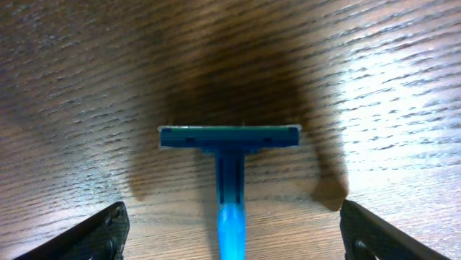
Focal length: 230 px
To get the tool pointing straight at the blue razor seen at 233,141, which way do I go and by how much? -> Right: 0.1 inches and up: 1.5 inches
